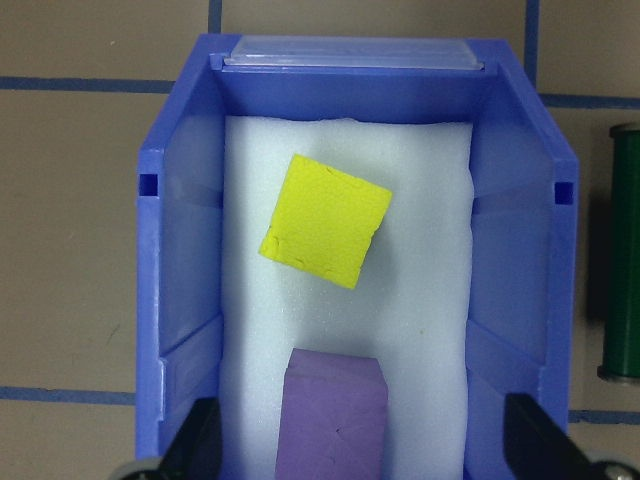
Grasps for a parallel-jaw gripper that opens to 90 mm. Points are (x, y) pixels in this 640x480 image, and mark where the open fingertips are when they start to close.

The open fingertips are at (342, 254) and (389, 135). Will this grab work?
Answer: No

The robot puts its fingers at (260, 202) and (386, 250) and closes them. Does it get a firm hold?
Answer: Yes

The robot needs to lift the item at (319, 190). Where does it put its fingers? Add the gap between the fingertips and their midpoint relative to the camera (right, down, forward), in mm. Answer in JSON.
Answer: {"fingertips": [[264, 199], [386, 246]], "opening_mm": 81, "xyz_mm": [1, -11, 286]}

